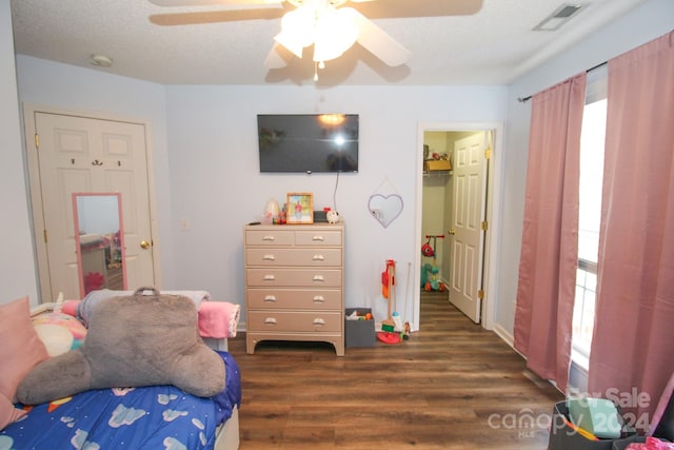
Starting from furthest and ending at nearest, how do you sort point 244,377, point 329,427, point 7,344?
point 244,377
point 329,427
point 7,344

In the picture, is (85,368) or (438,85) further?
(438,85)

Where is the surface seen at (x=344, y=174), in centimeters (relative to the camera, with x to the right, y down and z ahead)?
(8, -49, 293)

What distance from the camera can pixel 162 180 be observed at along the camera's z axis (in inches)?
115

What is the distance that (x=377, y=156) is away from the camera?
2916mm

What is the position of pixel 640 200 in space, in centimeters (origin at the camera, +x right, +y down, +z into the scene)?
(153, -12, 152)

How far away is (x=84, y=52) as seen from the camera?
217 centimetres

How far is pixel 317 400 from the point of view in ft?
6.76

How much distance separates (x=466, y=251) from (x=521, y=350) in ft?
3.96

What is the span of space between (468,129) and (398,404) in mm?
2463

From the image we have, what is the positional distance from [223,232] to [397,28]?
2286mm

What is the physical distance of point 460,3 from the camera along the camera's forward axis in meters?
1.60

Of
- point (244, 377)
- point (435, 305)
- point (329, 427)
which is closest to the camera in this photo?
point (329, 427)

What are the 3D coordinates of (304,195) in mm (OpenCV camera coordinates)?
(-303, -279, 2836)

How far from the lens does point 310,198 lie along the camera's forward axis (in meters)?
2.82

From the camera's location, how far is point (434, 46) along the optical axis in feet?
6.86

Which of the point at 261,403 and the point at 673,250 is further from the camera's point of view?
the point at 261,403

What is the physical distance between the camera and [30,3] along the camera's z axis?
1.62m

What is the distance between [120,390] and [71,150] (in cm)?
206

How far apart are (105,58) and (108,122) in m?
0.55

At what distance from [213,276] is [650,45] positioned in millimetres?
3513

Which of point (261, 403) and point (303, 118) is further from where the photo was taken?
point (303, 118)

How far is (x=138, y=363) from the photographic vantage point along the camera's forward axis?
4.50 ft
